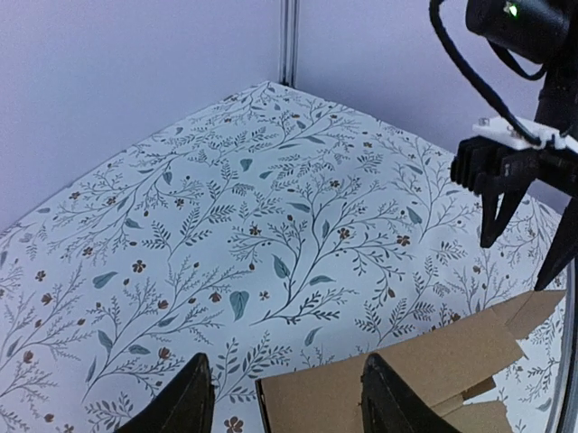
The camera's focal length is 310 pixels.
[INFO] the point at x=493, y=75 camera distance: 16.5 inches
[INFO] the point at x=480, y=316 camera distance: 7.3 inches
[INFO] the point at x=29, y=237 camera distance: 13.1 inches
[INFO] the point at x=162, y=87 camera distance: 18.9 inches
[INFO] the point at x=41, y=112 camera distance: 12.7 inches
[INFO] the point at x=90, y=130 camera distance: 16.0 inches
